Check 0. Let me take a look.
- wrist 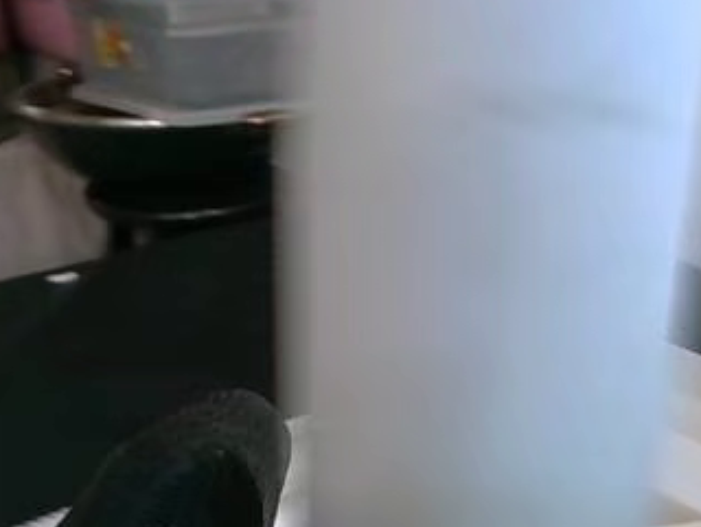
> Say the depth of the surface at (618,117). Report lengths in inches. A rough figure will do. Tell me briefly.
3 inches, roughly.
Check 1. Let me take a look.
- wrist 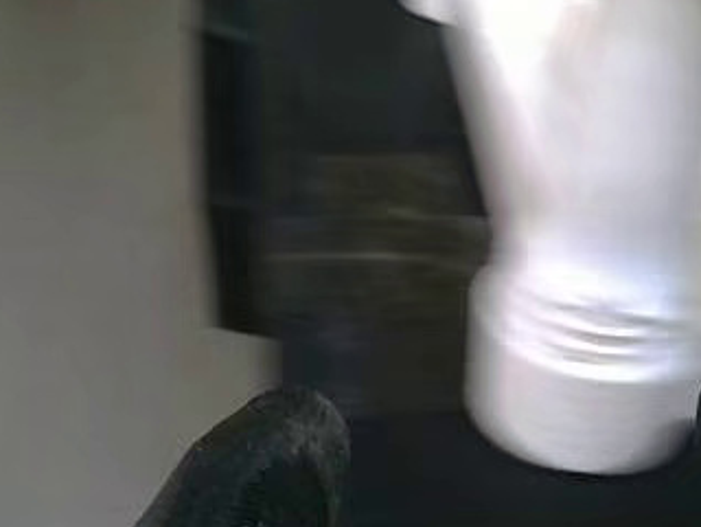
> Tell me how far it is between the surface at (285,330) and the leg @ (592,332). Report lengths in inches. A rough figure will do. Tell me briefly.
Somewhere around 4 inches.
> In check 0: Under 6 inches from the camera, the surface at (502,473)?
yep
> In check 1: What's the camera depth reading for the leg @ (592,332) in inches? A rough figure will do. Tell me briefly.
Its depth is about 8 inches.
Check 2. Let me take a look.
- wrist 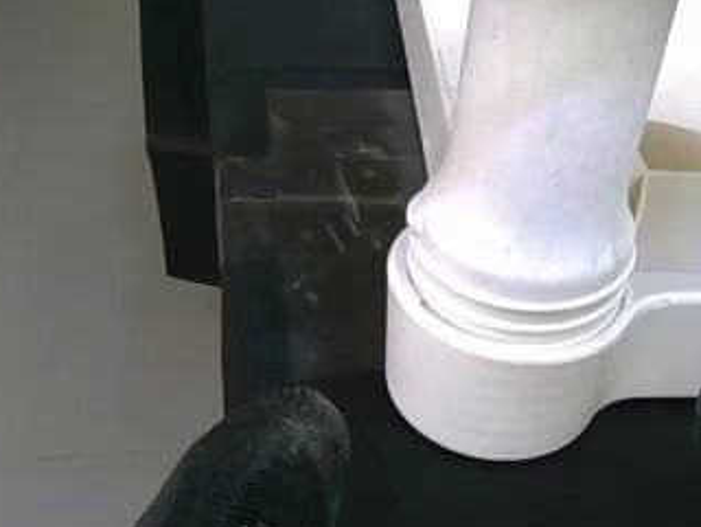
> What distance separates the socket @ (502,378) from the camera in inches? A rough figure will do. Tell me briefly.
Looks like 8 inches.
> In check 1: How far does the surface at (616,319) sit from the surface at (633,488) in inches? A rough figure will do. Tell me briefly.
2 inches
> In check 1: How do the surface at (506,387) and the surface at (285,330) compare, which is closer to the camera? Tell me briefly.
The surface at (506,387), I think.
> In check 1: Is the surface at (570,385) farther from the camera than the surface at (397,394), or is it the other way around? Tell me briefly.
the surface at (397,394)
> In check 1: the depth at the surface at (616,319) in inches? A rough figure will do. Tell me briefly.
Roughly 8 inches from the viewpoint.
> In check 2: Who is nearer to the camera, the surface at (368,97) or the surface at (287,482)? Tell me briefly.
The closer one is the surface at (287,482).
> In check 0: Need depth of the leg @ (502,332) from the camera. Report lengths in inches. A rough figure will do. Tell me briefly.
Estimated at 3 inches.
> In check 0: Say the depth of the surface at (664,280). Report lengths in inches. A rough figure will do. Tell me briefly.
Approximately 3 inches.
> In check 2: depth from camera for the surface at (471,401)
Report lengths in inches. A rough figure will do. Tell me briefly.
The surface at (471,401) sits about 8 inches away.
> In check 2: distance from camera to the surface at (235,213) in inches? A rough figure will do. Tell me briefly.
11 inches from the camera.
